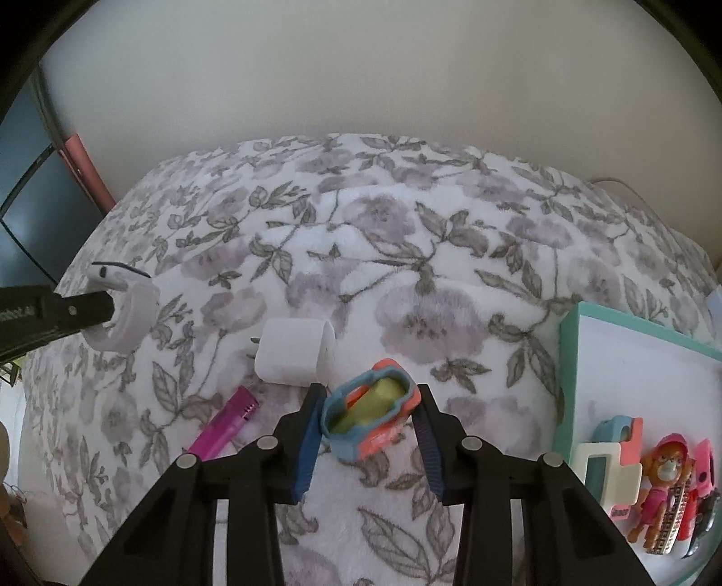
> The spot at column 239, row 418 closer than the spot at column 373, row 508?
No
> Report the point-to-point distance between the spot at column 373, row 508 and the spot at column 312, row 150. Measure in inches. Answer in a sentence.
The Euclidean distance from the spot at column 373, row 508 to the spot at column 312, row 150 measures 16.2 in.
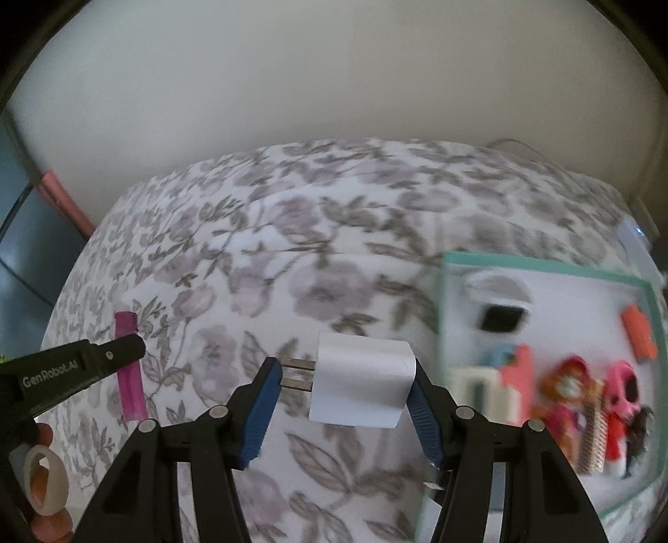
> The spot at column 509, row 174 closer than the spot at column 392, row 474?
No
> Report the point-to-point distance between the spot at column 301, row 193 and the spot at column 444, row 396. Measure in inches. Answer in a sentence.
The Euclidean distance from the spot at column 301, row 193 to the spot at column 444, row 396 measures 11.2 in.
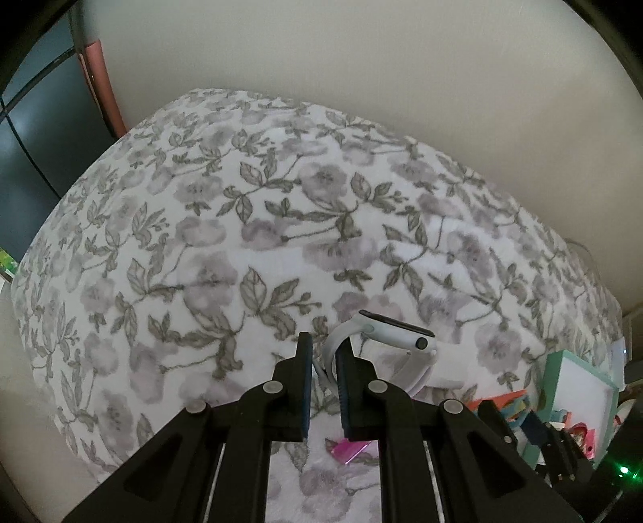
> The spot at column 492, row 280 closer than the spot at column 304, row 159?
Yes
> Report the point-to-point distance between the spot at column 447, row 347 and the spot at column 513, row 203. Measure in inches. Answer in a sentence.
The Euclidean distance from the spot at column 447, row 347 to the spot at column 513, row 203 measures 11.8 in.
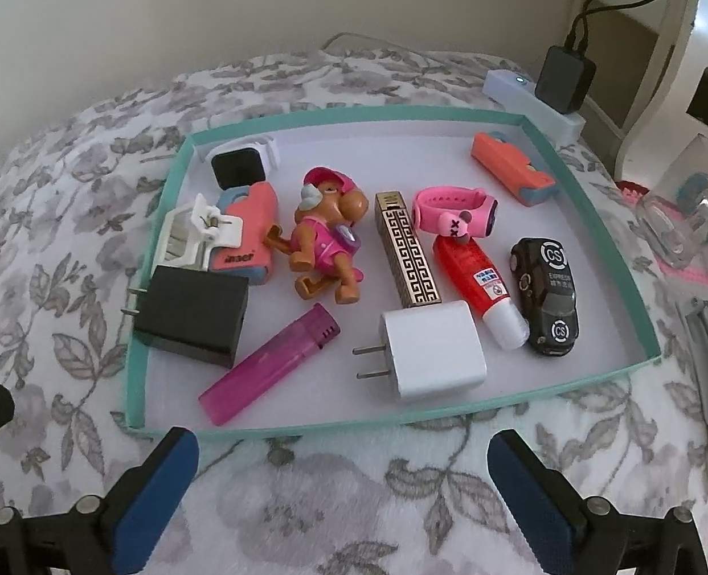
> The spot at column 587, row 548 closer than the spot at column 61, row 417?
Yes
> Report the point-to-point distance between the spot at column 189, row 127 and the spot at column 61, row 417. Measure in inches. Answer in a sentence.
The Euclidean distance from the spot at column 189, row 127 to the spot at column 61, row 417 measures 11.1 in.
